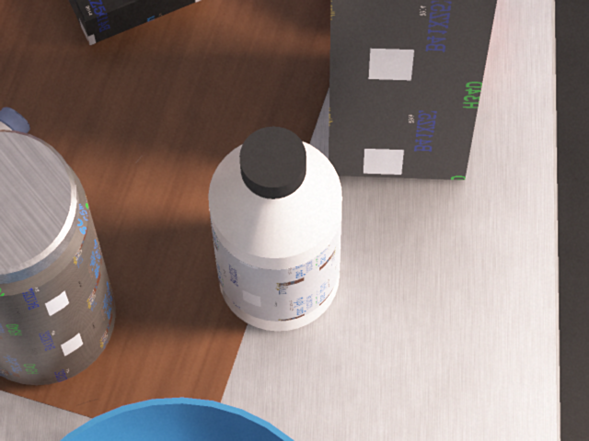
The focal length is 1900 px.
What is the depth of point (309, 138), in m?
1.010
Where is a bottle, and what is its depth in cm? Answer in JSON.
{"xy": [276, 230], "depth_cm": 86.6}
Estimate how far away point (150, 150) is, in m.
1.008
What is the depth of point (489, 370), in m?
0.959
